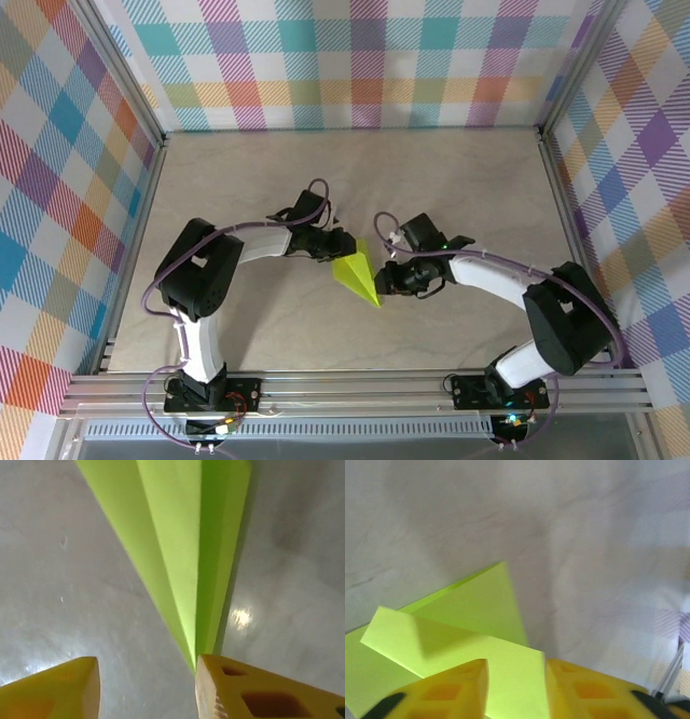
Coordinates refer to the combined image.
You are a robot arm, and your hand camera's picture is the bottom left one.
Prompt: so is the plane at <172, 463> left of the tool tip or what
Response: no

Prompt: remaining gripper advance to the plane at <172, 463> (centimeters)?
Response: 6.6

